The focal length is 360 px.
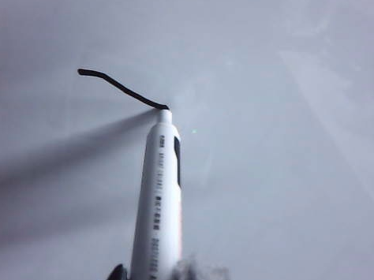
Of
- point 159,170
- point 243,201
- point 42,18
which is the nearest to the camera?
point 159,170

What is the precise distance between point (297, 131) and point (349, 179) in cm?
4.3

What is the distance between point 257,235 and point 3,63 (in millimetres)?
168

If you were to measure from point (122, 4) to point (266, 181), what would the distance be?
118mm

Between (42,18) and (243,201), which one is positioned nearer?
(42,18)

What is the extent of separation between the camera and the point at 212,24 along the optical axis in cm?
16.2

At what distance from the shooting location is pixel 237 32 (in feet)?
0.536

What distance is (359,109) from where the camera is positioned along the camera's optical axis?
0.591ft

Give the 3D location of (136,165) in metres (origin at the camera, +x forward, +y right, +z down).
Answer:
(0.199, -0.028, 0.014)

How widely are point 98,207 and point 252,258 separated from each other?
0.101 m

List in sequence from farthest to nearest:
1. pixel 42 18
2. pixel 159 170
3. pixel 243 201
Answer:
pixel 243 201 → pixel 42 18 → pixel 159 170

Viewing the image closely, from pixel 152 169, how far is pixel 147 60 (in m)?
0.061

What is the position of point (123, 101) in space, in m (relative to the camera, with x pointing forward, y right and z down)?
(0.181, -0.032, -0.020)

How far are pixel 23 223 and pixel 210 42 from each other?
160 mm

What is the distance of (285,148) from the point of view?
190 mm

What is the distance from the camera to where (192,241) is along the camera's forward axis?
0.224 metres

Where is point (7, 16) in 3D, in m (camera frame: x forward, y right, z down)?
(0.164, -0.082, -0.056)

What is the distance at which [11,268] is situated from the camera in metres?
0.245

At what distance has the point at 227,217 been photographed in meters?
0.213

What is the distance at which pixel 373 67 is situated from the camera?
17.3 centimetres

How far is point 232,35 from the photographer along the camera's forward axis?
0.538ft

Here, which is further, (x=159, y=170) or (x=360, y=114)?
(x=360, y=114)

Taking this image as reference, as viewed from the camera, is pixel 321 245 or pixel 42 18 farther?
pixel 321 245
